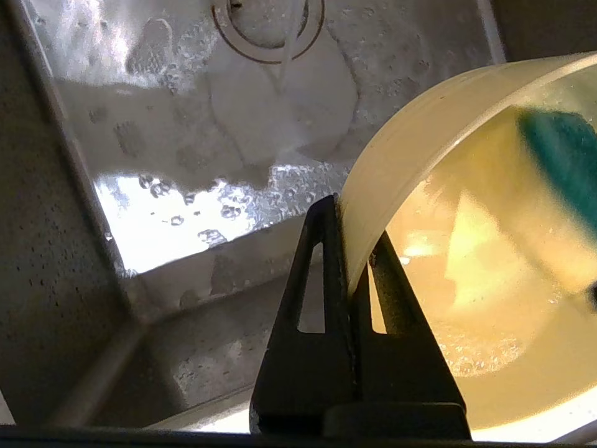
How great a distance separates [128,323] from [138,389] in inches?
4.31

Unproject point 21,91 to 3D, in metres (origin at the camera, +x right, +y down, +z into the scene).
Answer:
(-0.244, -0.116, 0.353)

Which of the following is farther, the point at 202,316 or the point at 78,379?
the point at 202,316

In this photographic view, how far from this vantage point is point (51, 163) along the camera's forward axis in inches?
14.18

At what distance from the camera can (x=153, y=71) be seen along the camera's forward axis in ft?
1.351

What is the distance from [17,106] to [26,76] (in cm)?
5.4

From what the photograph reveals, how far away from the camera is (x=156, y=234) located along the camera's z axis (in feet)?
1.373

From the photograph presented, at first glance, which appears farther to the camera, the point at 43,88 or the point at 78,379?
the point at 43,88

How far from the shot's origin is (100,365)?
12.51 inches

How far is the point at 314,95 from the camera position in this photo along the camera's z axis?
442 mm

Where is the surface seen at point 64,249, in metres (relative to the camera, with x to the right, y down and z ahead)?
(-0.194, 0.021, 0.332)

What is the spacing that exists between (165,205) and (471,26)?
39.5 centimetres

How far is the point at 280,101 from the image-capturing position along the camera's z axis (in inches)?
17.18

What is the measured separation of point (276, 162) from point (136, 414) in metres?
0.271

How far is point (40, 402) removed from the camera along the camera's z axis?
0.237 meters

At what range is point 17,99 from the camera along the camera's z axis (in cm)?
34.0

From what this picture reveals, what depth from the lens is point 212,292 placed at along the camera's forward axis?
0.427 m

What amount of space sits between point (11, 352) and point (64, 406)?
2.07 inches

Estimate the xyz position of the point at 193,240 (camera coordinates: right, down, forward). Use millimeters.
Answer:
(-111, 17, 425)

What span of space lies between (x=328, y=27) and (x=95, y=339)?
38.3cm
